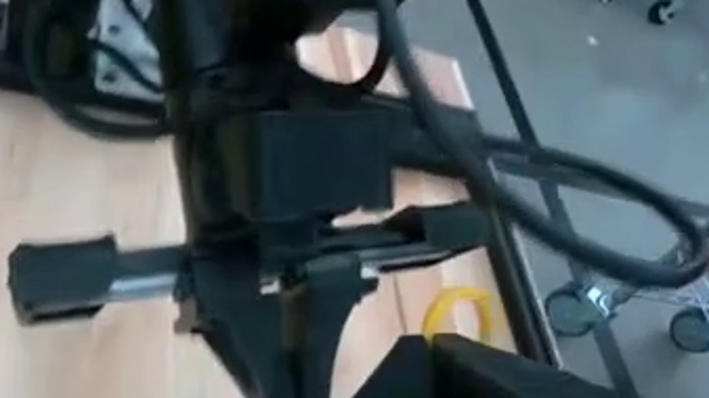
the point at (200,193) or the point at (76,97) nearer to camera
point at (200,193)
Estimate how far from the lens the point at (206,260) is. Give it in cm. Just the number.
24.0
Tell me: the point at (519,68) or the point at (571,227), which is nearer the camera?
point at (571,227)
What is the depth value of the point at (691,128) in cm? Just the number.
263.2
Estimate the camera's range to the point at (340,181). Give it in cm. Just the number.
22.4
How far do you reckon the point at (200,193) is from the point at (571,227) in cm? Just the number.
176.6
